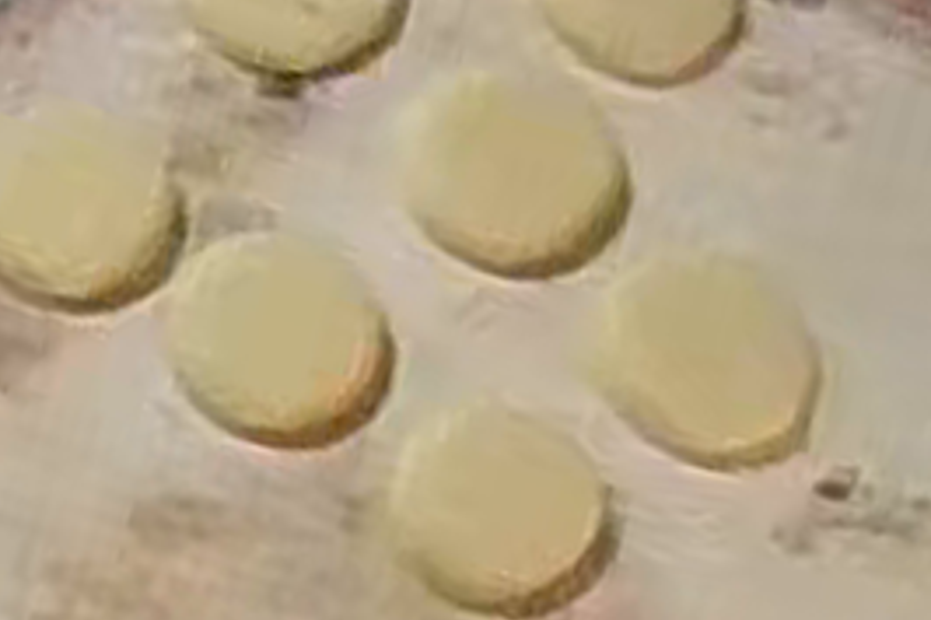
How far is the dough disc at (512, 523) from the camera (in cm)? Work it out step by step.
Edge pixels: (383, 511), (611, 511)
Physical size ≈ 5.5 cm
Apparent size = 611 - 383 = 228 px
Focal length ≈ 2720 px
Distance from the camera = focal length * physical size / apparent size = 2720 * 5.5 / 228 = 65.6 cm
